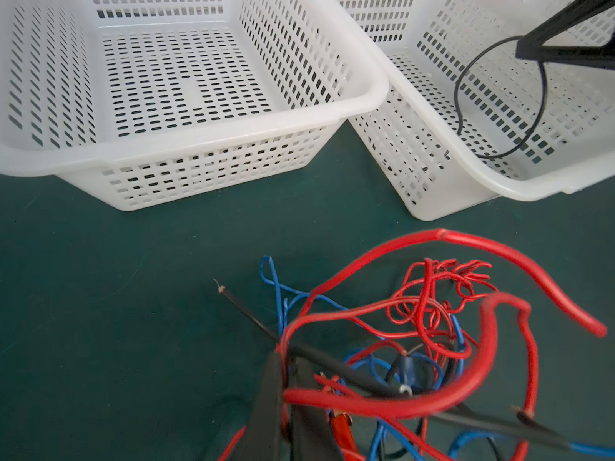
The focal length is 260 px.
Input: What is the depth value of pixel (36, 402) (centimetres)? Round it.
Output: 15
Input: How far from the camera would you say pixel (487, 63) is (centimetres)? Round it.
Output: 37
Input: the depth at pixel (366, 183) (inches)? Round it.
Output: 12
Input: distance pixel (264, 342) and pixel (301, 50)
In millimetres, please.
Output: 266
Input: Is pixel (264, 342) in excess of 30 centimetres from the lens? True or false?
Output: False
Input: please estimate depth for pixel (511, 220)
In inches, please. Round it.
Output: 12
